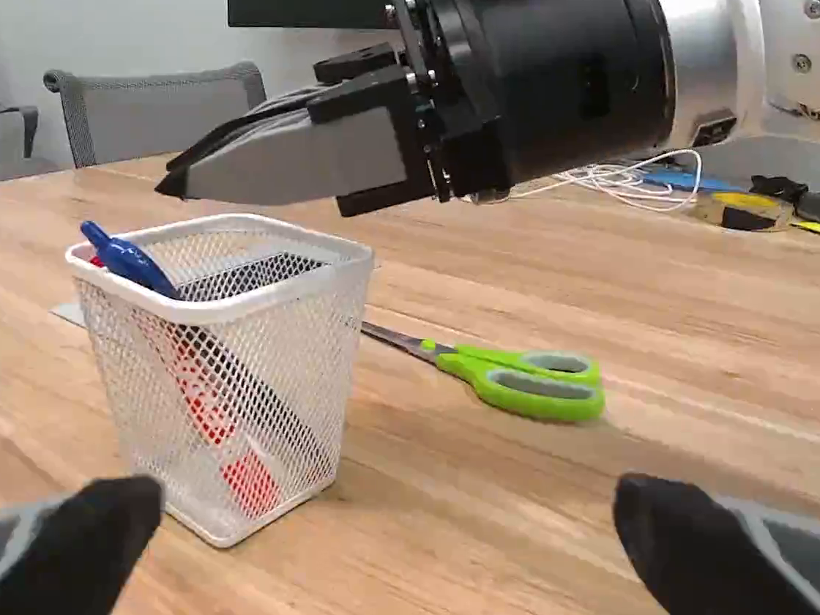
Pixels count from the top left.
Can I get the width of the pen holder? (Unit: cm)
10.6
What is the distance between the scissors near [539, 386] and the blue pen near [129, 260], measured point to point? (Unit: cm)
23.8
Depth to the scissors, please. (Unit: cm)
39.6
